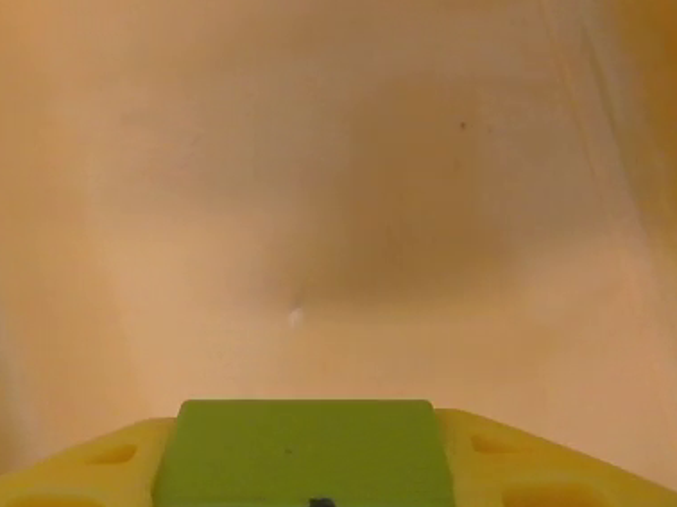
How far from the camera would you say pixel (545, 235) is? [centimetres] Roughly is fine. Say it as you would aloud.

Twelve centimetres

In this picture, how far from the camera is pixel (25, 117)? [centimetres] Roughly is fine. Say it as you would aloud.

Thirteen centimetres

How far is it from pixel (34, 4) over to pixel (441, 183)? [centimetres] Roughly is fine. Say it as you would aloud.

Eight centimetres

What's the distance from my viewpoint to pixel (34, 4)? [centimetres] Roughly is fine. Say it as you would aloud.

Thirteen centimetres

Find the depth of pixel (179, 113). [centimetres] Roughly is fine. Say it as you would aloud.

Thirteen centimetres

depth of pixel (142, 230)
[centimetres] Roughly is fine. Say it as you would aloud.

Thirteen centimetres

